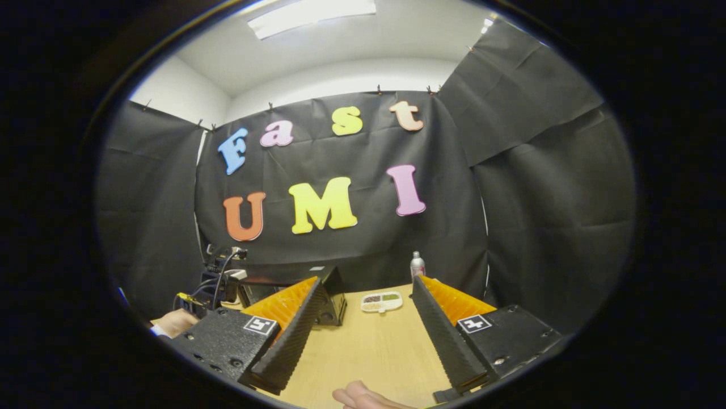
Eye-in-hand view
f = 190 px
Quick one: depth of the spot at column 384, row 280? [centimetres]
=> About 90.5 centimetres.
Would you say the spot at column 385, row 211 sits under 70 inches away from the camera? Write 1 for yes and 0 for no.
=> 1
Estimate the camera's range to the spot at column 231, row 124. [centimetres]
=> I'd say 105.1 centimetres.
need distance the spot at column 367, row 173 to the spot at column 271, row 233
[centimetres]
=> Roughly 66.1 centimetres in a straight line.
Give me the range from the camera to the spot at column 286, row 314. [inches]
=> Estimated at 3.3 inches.
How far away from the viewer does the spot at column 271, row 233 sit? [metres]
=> Somewhere near 0.939 metres.
